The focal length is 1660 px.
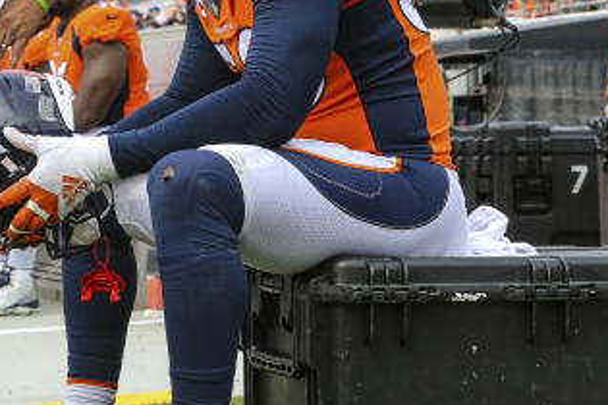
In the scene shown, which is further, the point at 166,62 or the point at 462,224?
the point at 166,62

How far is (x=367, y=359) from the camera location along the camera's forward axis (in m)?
3.33

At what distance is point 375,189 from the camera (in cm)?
332

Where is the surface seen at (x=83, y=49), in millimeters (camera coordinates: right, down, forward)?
(-868, -605, 6516)

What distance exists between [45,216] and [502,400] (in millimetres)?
994

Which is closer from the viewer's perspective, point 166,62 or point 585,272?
point 585,272

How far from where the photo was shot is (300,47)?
3231 mm

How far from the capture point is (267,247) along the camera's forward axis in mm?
3288

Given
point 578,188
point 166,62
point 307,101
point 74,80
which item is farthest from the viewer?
point 166,62

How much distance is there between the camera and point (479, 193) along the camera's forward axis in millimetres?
7773

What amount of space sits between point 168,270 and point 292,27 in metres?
0.53

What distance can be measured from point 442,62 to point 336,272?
7680 mm

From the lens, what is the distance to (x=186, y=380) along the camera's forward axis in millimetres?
3241

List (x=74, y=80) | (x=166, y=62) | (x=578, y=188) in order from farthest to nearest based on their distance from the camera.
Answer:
(x=166, y=62), (x=578, y=188), (x=74, y=80)

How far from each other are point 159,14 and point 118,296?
27.9 metres

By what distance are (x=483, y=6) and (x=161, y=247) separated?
3.38 meters

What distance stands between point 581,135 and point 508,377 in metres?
4.75

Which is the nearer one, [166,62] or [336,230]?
[336,230]

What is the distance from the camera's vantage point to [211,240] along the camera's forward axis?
317 cm

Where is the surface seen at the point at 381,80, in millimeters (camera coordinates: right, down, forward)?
(160, -255, 3452)

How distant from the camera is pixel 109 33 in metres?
6.48

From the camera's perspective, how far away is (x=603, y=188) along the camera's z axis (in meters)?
7.89

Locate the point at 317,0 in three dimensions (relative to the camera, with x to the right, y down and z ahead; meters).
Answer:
(0.03, -0.40, 3.26)
